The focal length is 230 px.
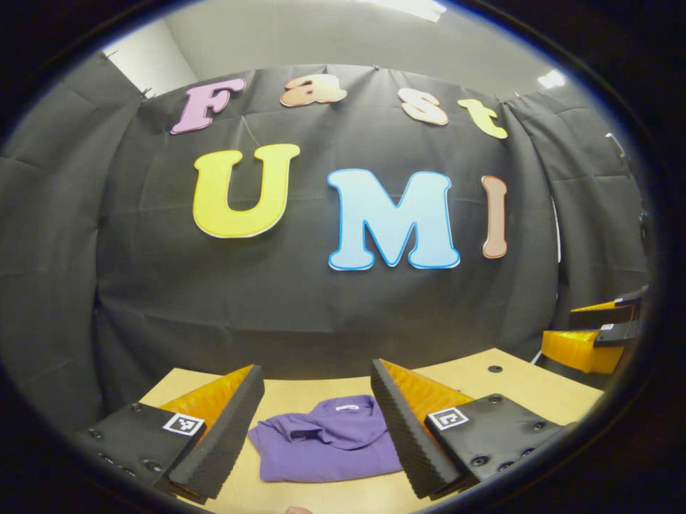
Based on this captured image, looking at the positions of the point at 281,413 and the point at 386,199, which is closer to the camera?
the point at 281,413

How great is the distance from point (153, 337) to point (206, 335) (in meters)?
0.237

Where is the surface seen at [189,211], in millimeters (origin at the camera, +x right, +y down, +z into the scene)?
(-474, -168, 587)

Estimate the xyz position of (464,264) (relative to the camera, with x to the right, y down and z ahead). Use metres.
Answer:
(0.398, 0.025, 0.673)

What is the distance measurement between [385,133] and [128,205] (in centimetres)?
96.4

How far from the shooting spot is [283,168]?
0.631 metres

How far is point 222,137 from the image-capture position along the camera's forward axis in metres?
0.608

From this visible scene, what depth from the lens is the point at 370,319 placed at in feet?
2.085

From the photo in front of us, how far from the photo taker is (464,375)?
561mm

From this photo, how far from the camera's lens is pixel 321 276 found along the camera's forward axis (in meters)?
0.630

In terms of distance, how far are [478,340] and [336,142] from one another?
945mm

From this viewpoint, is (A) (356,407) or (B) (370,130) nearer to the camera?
(A) (356,407)

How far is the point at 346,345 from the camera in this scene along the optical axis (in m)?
0.635

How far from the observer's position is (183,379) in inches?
18.86

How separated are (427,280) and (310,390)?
50.4 centimetres

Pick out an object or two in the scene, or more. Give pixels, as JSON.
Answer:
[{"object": "tabletop", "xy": [498, 389]}, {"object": "purple garment", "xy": [326, 442]}]

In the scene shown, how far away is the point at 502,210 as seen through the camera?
662 millimetres
